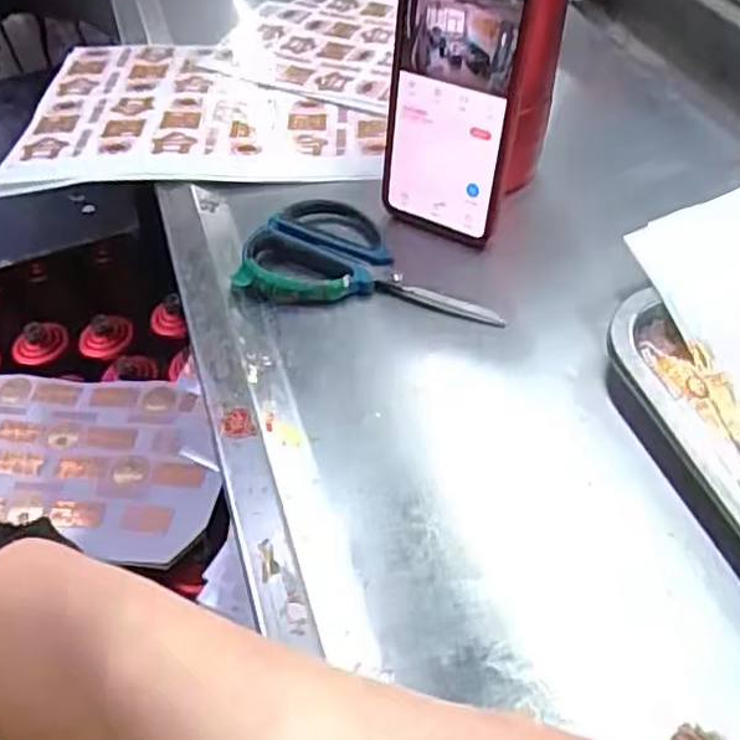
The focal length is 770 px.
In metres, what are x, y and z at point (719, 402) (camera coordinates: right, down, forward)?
(0.179, 0.017, 0.388)

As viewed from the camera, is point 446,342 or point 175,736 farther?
point 446,342

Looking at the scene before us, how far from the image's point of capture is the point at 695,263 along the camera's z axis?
0.423 metres

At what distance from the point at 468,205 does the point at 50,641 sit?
35.9cm

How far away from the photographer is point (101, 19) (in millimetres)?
1211

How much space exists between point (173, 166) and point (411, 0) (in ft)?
0.688

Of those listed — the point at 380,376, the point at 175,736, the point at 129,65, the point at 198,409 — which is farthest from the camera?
the point at 198,409

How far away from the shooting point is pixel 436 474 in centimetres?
37.2

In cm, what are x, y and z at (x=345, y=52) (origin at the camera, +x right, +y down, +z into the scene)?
(-2.2, -28.5, 67.9)

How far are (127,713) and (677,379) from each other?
12.69 inches

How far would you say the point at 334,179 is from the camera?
1.827 ft

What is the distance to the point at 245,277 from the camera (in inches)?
18.32

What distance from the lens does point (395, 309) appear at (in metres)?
0.451

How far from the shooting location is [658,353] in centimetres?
40.9

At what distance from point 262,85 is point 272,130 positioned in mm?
89

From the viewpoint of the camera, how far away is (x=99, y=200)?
1160 mm

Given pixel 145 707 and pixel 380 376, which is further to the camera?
pixel 380 376

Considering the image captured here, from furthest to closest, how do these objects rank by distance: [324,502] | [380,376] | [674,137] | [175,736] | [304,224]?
1. [674,137]
2. [304,224]
3. [380,376]
4. [324,502]
5. [175,736]

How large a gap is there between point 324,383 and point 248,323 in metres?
0.062

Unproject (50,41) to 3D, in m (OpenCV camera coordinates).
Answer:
(-0.717, -0.736, 1.712)

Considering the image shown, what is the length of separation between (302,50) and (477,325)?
0.378 m

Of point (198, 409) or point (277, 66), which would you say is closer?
point (277, 66)

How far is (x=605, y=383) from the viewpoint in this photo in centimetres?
40.4
